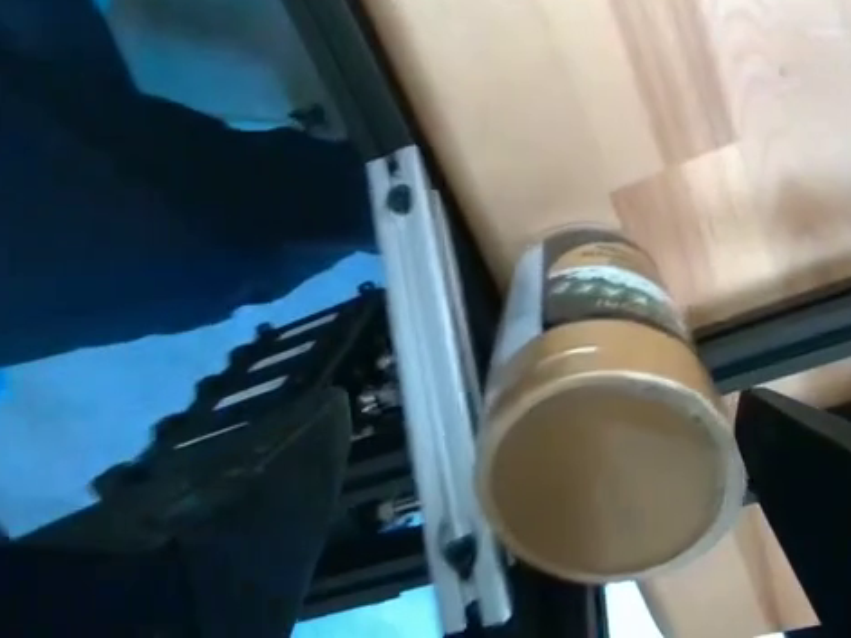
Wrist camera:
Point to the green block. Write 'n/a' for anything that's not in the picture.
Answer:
n/a
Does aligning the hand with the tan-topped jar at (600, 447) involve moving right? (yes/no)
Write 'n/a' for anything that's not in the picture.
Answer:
Yes.
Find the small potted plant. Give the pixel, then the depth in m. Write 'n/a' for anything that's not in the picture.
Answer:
n/a
